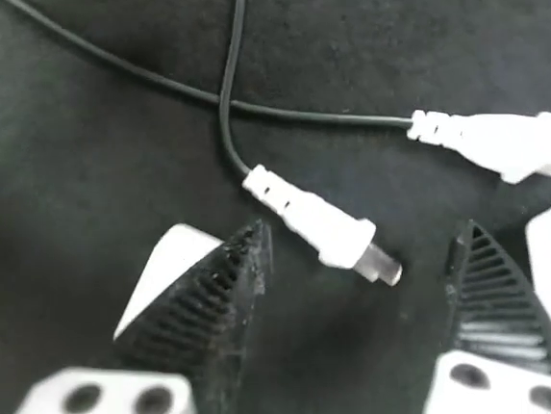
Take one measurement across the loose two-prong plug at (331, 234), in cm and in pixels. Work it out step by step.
Actual size ≈ 5.8 cm
Edge pixels: (251, 193), (402, 270)
Size in pixels = √((402 - 251)² + (270 - 193)²) = 169 px
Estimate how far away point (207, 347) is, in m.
0.088
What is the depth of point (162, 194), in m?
0.141
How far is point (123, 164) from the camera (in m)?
0.138
